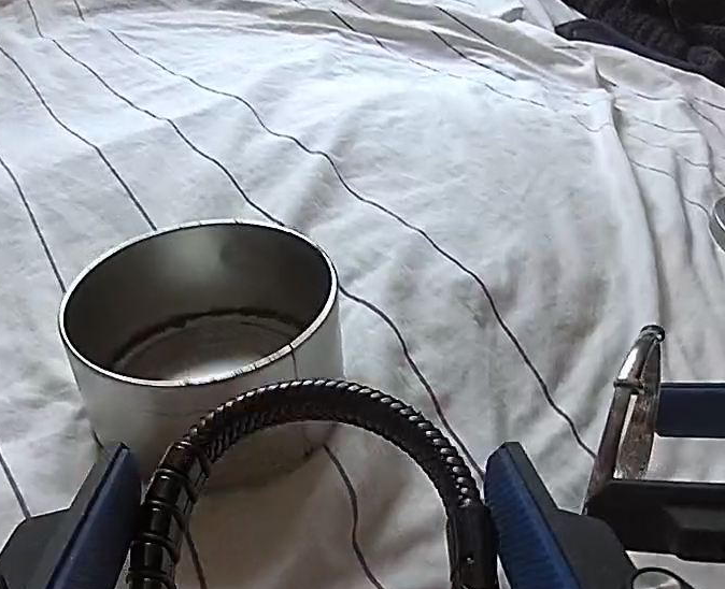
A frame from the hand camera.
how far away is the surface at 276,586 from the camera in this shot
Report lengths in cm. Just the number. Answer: 17.8
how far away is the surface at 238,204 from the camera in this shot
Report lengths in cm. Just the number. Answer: 34.5
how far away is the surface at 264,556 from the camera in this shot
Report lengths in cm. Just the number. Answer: 18.6
